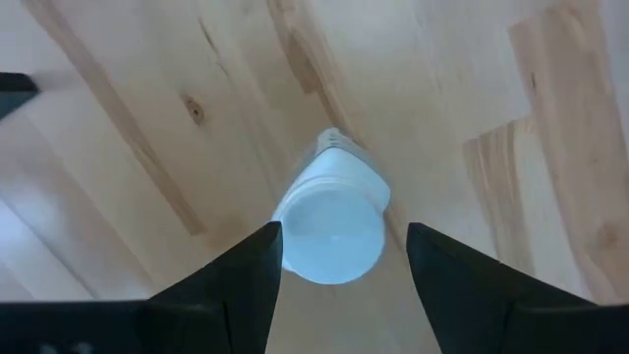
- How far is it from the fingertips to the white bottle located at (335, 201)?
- It measures 12 mm.
